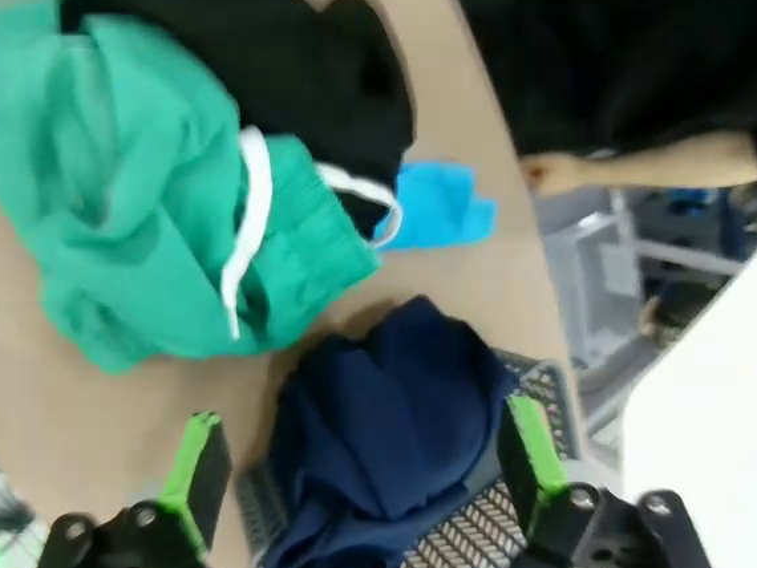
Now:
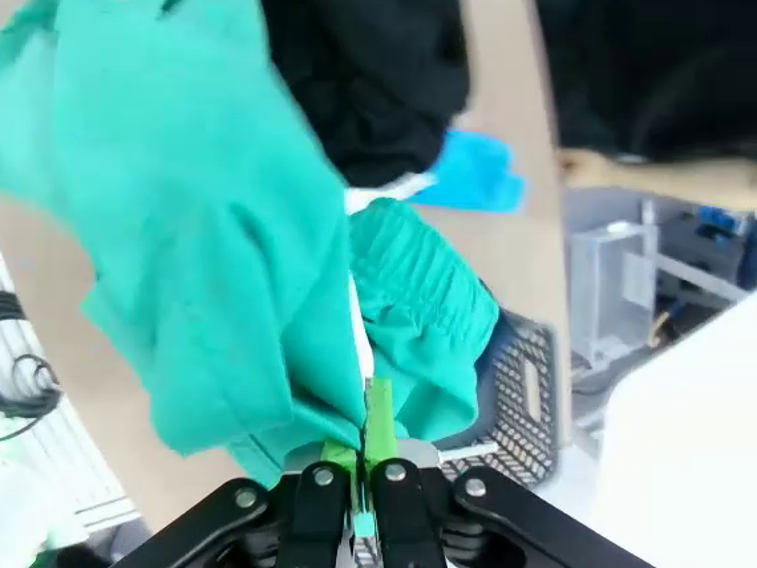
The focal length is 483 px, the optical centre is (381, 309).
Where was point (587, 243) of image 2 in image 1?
[561, 243]
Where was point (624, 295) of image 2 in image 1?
[608, 287]
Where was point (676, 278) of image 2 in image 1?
[658, 260]
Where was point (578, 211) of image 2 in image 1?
[548, 212]
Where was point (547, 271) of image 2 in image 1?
[534, 295]
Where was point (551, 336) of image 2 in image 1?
[556, 371]
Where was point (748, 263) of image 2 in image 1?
[728, 230]
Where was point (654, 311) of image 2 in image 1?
[641, 298]
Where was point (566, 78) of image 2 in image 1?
[519, 80]
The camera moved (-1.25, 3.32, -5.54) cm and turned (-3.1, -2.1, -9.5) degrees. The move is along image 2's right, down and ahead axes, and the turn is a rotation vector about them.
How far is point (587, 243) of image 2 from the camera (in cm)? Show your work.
Match in image 1: (561, 243)
Lens distortion: too large to triangulate
Estimated depth ≈ 167.0 cm
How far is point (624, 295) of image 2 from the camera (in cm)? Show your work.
Match in image 1: (608, 287)
Lens distortion: too large to triangulate
Estimated depth ≈ 178.5 cm
